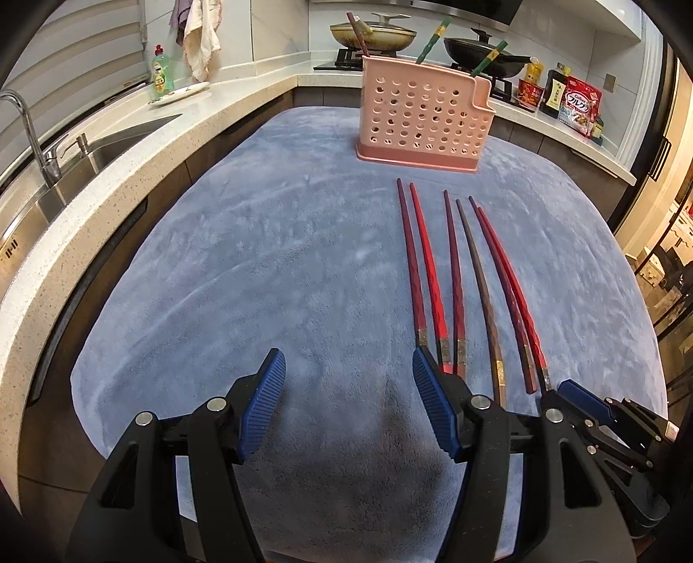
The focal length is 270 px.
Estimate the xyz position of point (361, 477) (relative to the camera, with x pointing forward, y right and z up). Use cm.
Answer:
(12.4, 0.8, -11.4)

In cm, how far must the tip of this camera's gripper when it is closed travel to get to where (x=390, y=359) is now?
5.4

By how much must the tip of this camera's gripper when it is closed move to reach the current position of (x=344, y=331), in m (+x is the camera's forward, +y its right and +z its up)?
(0.053, -0.002, 0.000)

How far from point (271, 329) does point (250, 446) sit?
0.383 ft

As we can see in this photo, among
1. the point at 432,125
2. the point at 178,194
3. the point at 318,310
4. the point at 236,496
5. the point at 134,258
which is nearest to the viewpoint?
the point at 236,496

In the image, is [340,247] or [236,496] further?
[340,247]

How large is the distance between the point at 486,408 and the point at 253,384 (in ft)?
0.263

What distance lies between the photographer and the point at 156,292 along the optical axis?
0.625ft

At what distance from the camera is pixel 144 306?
0.181 m

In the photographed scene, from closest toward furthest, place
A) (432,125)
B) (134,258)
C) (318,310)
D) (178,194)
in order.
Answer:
(318,310), (134,258), (432,125), (178,194)

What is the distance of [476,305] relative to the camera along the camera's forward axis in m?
0.201

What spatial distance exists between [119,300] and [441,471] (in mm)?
295

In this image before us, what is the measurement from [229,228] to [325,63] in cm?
107.0

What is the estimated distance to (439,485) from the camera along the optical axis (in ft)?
0.393

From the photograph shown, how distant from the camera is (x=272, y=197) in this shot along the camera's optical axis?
27.3 centimetres

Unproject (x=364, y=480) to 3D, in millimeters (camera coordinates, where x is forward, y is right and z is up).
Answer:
(123, 9, -116)

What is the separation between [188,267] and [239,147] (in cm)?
25.2

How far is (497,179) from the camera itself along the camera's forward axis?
34.7cm

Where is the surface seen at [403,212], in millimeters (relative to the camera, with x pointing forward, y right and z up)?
(266, 57, 71)

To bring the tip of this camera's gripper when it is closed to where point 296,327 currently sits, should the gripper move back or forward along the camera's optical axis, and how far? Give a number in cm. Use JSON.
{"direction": "forward", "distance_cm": 5.2}

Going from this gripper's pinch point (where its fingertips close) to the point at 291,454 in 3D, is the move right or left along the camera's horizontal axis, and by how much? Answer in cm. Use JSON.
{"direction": "left", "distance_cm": 3.3}

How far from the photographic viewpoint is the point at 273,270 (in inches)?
8.35

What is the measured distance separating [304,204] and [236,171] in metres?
0.130

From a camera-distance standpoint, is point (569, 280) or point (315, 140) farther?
point (315, 140)

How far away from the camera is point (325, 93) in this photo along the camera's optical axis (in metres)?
0.648

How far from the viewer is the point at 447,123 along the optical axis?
28.7 cm

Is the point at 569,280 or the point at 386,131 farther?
the point at 386,131
